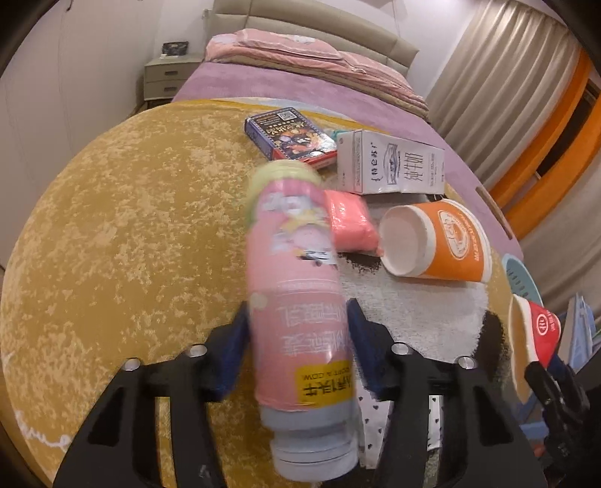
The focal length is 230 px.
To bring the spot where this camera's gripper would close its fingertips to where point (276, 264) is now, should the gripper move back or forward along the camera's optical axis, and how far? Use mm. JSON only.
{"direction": "back", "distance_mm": 27}

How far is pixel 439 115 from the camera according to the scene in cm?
185.1

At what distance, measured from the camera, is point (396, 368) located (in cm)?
7.1

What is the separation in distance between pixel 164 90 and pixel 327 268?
207.3cm

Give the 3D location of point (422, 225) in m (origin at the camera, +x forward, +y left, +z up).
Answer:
(0.140, -0.081, 0.015)

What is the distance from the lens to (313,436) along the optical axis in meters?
0.069

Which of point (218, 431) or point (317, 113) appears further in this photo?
point (317, 113)

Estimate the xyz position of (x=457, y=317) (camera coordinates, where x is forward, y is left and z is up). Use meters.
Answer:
(0.170, -0.144, -0.063)

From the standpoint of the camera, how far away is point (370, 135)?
0.164 meters

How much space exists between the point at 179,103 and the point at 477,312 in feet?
1.374

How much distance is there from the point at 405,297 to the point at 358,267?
0.154 feet

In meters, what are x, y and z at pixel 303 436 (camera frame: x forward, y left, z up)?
(0.069, -0.001, -0.074)

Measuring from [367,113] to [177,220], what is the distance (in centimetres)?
116.6

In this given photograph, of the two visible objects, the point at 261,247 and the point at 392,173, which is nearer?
the point at 261,247

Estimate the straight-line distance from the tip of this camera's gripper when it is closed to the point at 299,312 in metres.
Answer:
0.039

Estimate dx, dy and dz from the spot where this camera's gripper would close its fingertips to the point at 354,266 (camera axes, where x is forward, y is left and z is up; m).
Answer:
(0.037, -0.040, 0.022)

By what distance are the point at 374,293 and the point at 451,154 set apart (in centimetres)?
150.7

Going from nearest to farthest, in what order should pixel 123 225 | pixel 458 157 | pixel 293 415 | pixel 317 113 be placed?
pixel 293 415
pixel 123 225
pixel 317 113
pixel 458 157

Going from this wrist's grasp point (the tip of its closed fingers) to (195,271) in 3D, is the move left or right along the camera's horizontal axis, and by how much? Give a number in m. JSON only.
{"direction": "left", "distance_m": 0.064}

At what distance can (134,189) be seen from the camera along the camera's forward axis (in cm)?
14.5

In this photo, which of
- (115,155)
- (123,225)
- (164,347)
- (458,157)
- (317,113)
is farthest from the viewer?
(458,157)

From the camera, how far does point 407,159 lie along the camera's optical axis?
0.632 ft

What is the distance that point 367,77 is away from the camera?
4.035 feet

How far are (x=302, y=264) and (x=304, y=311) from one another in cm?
2.2

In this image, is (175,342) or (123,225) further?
(123,225)

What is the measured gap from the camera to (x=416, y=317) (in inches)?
6.22

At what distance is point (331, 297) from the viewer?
100mm
